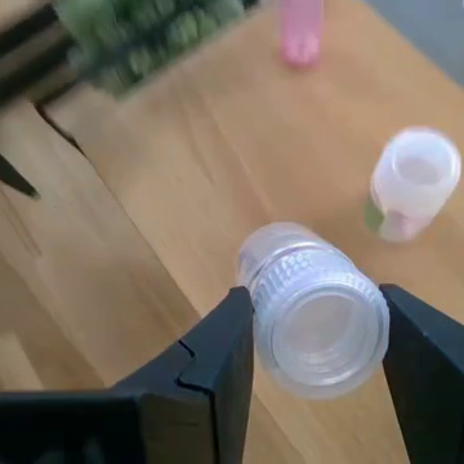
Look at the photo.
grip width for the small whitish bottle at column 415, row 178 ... 31 mm
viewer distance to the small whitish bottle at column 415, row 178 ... 167 mm
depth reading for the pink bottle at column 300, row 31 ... 235 mm
